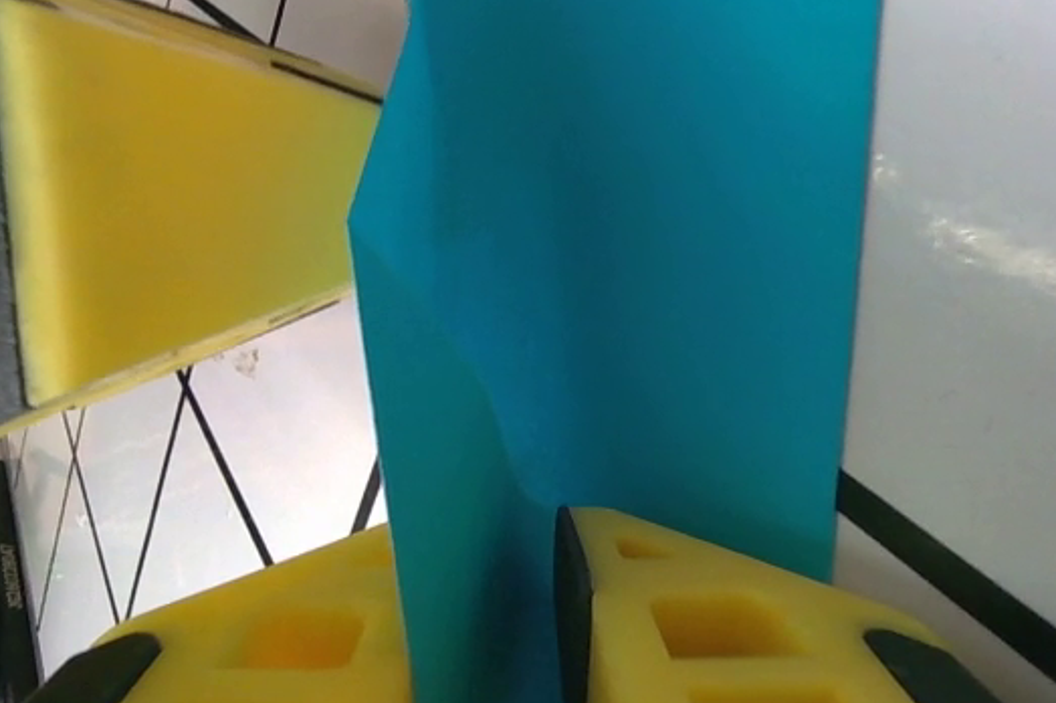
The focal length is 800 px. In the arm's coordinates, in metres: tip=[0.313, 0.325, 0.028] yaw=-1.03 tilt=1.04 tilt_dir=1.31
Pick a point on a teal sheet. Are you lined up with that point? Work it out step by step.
Teal sheet: at (606, 217)
Spot straight below the gripper: (524, 549)
Gap right in the image ≈ 0.006 m
Gap up in the image ≈ 0.042 m
Image right, in the arm's axes = (cos(yaw), sin(yaw)) = (cos(-1.03), sin(-1.03)) = (0.515, -0.857)
Image up, in the arm's axes = (-sin(yaw), cos(yaw)) = (0.857, 0.515)
Move = gap right × image right + gap up × image up = 0.006 × (0.515, -0.857) + 0.042 × (0.857, 0.515) = (0.039, 0.016) m
Goal = tip + move = (0.313, 0.325) + (0.039, 0.016) = (0.352, 0.341) m
Length of the move = √(0.039² + 0.016²) = 0.042 m
Lined up (within 0.02 m)? 0.042 ≥ 0.02, so no
